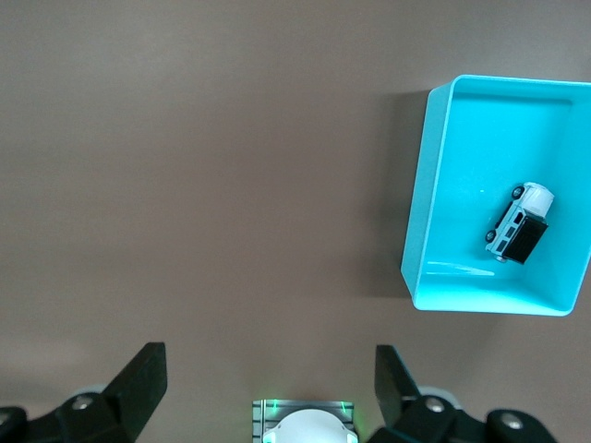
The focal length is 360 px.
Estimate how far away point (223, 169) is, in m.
0.56
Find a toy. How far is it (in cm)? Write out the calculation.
Pixel: (515, 234)
Opposite edges: (498, 260), (543, 187)
Apparent size = √((543 − 498)² + (260 − 187)²) = 86 px
Real size ≈ 13.1 cm
Depth = focal length × real size / apparent size = 360 × 13.1 / 86 = 54.8 cm
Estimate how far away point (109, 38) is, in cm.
49.9
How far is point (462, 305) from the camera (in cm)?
53.1
